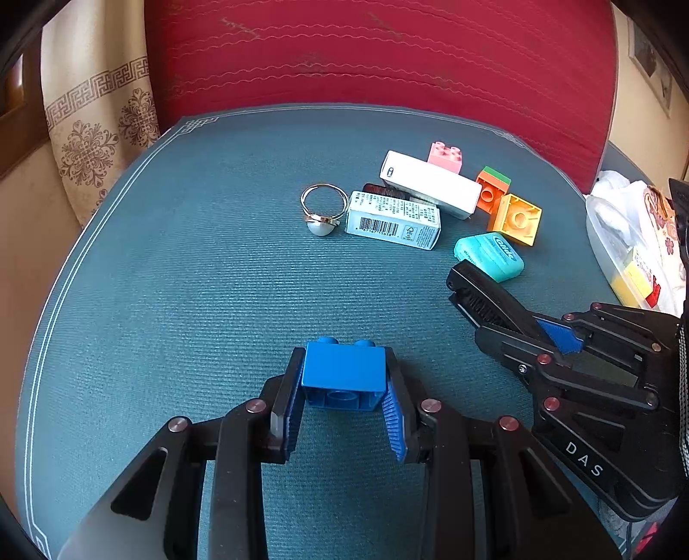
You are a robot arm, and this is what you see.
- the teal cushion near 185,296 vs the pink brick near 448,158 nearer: The teal cushion
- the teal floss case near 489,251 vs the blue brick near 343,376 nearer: The blue brick
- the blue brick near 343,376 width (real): 0.03m
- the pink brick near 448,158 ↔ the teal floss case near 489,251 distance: 0.10m
